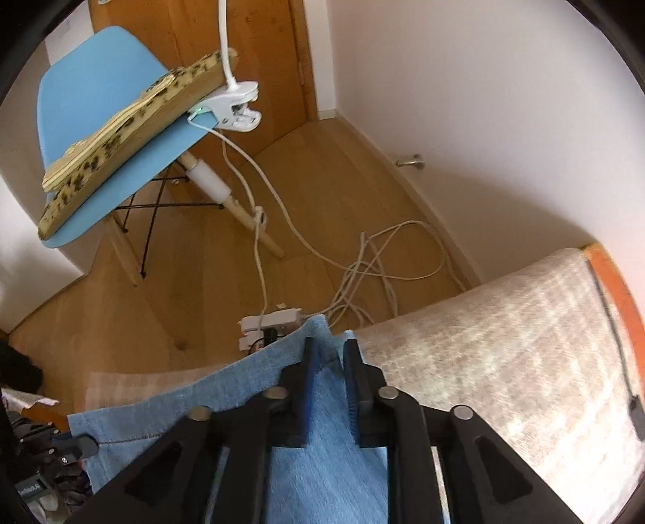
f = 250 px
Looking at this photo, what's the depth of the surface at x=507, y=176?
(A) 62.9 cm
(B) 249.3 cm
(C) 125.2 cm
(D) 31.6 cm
(D)
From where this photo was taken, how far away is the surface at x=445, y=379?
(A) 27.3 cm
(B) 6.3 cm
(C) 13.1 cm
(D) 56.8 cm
(C)
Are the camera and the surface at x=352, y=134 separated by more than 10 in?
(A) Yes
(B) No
(A)
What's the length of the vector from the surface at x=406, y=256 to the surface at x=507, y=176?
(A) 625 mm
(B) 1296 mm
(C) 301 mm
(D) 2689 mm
(C)
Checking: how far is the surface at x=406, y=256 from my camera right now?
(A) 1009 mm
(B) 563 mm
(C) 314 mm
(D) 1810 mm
(B)
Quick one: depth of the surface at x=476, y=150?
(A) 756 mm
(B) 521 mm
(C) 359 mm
(C)
